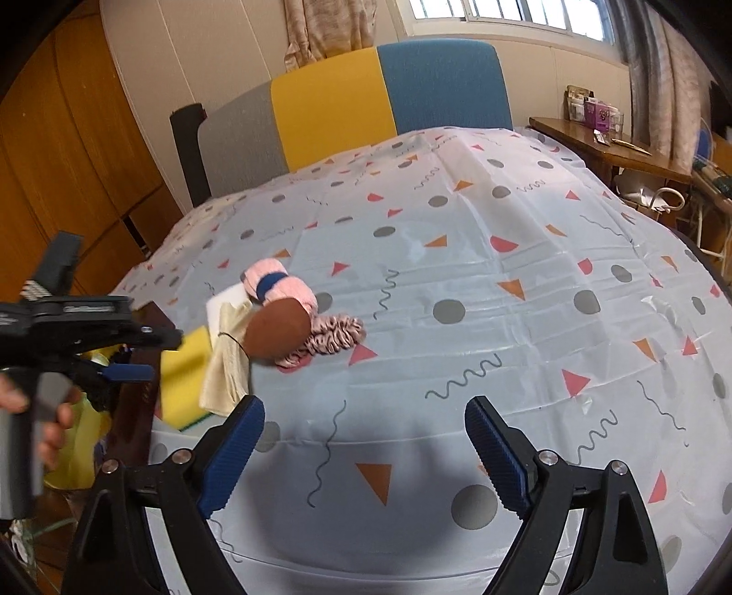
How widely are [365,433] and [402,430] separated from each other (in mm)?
27

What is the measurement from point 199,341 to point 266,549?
21.7 cm

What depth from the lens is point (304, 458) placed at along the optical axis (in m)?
0.19

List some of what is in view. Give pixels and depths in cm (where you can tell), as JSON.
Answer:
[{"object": "wooden side table", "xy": [610, 151]}, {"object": "pink scrunchie", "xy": [334, 337], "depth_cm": 25.1}]

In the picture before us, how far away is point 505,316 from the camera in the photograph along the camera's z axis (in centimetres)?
23.5

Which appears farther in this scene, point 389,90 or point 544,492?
point 389,90

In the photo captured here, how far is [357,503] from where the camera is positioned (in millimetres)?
162

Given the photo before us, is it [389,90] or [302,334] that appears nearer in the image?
[302,334]

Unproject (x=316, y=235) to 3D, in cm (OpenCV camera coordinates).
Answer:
(-7.3, -12.9, 41.8)

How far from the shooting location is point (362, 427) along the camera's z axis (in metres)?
0.20

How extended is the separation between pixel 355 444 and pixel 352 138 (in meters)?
0.87

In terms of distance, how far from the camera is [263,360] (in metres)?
0.27

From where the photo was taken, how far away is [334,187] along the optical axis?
0.57 m

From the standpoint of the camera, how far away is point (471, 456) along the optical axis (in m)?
0.17

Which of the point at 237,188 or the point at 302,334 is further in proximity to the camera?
the point at 237,188

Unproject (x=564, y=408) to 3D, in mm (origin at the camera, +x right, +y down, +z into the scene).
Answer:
(150, 67, 164)

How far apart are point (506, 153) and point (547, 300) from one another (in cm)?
35.2

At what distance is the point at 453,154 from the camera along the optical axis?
1.427 feet
